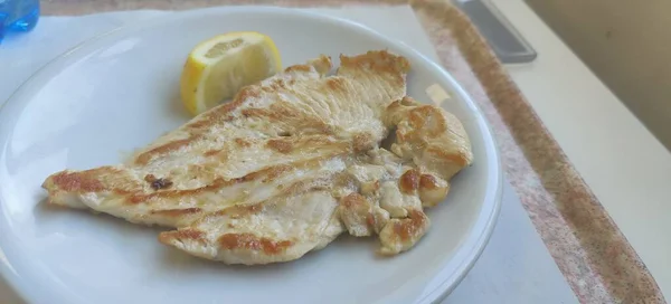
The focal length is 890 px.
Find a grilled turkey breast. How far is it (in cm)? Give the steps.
Pixel: (287, 165)
Opposite edges: (49, 202), (465, 135)
Size in pixels = √((465 − 49)² + (202 − 135)²) = 421 px
Real size ≈ 18.4 cm
Depth = focal length × real size ÷ size in pixels = 890 × 18.4 ÷ 421 = 38.9 cm
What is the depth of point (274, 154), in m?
0.398
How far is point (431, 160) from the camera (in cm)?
39.7
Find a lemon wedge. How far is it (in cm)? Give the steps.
Pixel: (226, 68)
Opposite edges: (181, 93), (274, 43)
Size in pixels = √((274 − 181)² + (93 − 43)²) = 106 px
Real size ≈ 5.4 cm
Depth = focal length × real size ÷ size in pixels = 890 × 5.4 ÷ 106 = 45.3 cm
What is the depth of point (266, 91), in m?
0.433
